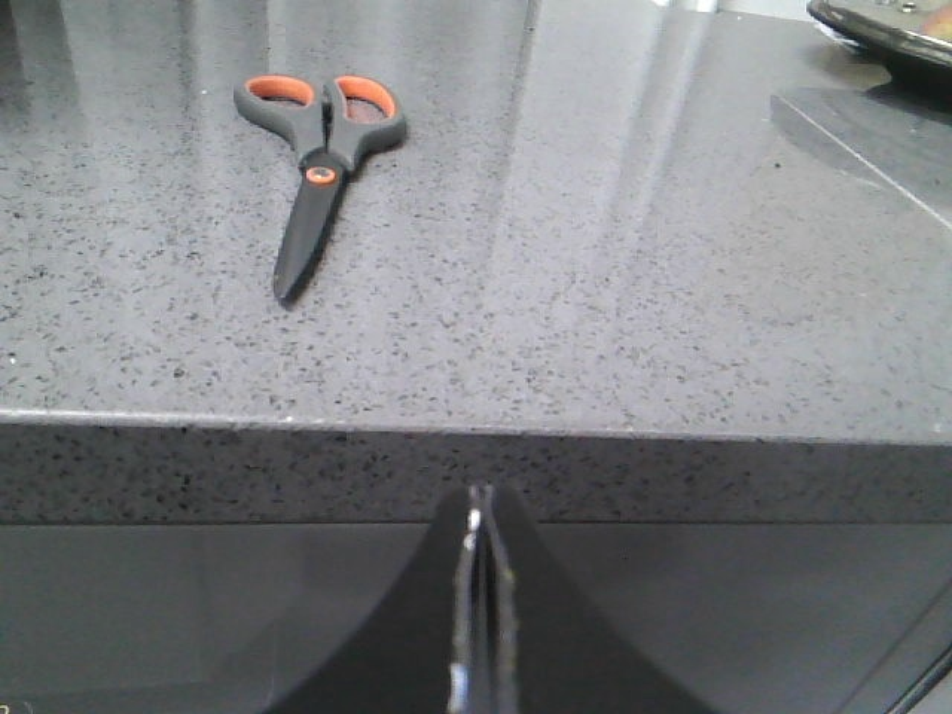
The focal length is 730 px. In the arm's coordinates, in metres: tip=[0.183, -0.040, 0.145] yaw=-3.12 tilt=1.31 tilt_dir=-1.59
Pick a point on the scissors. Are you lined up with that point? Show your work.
Scissors: at (320, 140)
Going straight down, the gripper lands at: (459, 681)
Gap right in the image ~ -0.061 m
Gap up in the image ~ 0.227 m
Image right, in the arm's axes = (cos(yaw), sin(yaw)) = (cos(-3.12), sin(-3.12)) = (-1.000, -0.022)
Image up, in the arm's axes = (-sin(yaw), cos(yaw)) = (0.022, -1.000)
Move = gap right * image right + gap up * image up = -0.061 * (-1.000, -0.022) + 0.227 * (0.022, -1.000) = (0.066, -0.226) m
Target = tip + move = (0.183, -0.040) + (0.066, -0.226) = (0.249, -0.266) m
Distance to move = sqrt(0.066**2 + (-0.226)**2) = 0.235 m
Lined up (within 0.02 m)? 0.235 >= 0.02, so no
